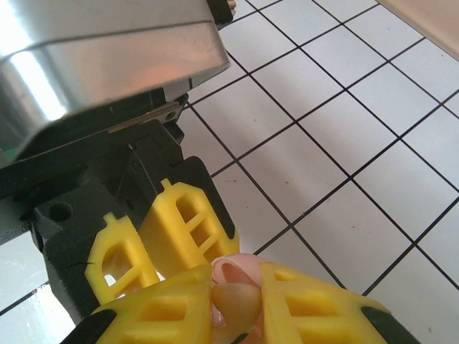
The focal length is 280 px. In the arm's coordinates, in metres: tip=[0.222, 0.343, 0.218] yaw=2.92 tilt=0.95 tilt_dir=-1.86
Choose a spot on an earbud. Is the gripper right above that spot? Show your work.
Earbud: pixel (235, 304)
Where the gripper would land: (235, 279)
Gap right in the picture ≈ -0.001 m
Gap up in the picture ≈ -0.007 m
Picture right, in the arm's axes = (cos(yaw), sin(yaw)) = (cos(2.92), sin(2.92)) = (-0.976, 0.220)
Picture up, in the arm's axes = (-sin(yaw), cos(yaw)) = (-0.220, -0.976)
Move = gap right × picture right + gap up × picture up = -0.001 × (-0.976, 0.220) + (-0.007) × (-0.220, -0.976) = (0.003, 0.007) m
Goal = tip + move = (0.222, 0.343) + (0.003, 0.007) = (0.225, 0.350) m
Distance to move = √(0.003² + 0.007²) = 0.008 m
Lined up (within 0.02 m)? 0.008 < 0.02, so yes
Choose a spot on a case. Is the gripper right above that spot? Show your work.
Case: pixel (228, 269)
Where the gripper would land: (235, 279)
Gap right in the picture ≈ -0.002 m
Gap up in the picture ≈ 0.005 m
Picture right, in the arm's axes = (cos(yaw), sin(yaw)) = (cos(2.92), sin(2.92)) = (-0.976, 0.220)
Picture up, in the arm's axes = (-sin(yaw), cos(yaw)) = (-0.220, -0.976)
Move = gap right × picture right + gap up × picture up = -0.002 × (-0.976, 0.220) + 0.005 × (-0.220, -0.976) = (0.001, -0.005) m
Goal = tip + move = (0.222, 0.343) + (0.001, -0.005) = (0.223, 0.338) m
Distance to move = √(0.001² + (-0.005)²) = 0.005 m
Lined up (within 0.02 m)? 0.005 < 0.02, so yes
